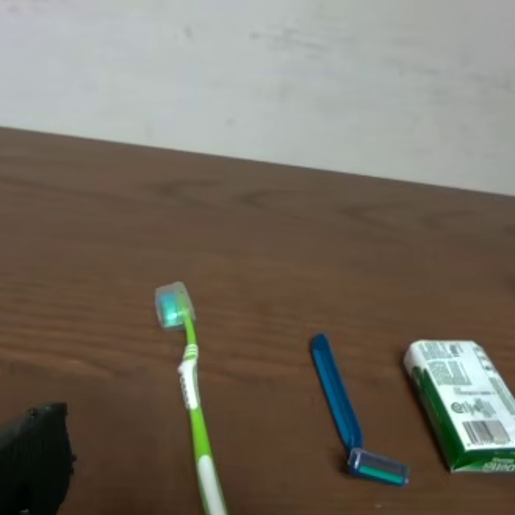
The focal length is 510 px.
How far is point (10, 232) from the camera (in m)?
0.400
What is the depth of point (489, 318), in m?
0.433
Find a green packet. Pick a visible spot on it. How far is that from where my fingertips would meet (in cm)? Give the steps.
Where the fingertips would meet: at (297, 426), depth ≈ 9.5 cm
Green packet: at (489, 439), depth ≈ 28.6 cm
Forward = object depth − fingertip depth = 28.6 − 9.5 = 19.1 cm
Right of the fingertips ≈ 10.6 cm
Down from the fingertips ≈ 7.5 cm
Straight-line distance = √(forward² + right² + down²) = √(19.1² + 10.6² + 7.5²) = 23.1 cm
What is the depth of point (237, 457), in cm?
27.3
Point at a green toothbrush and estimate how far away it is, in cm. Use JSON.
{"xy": [176, 312], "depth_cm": 34.5}
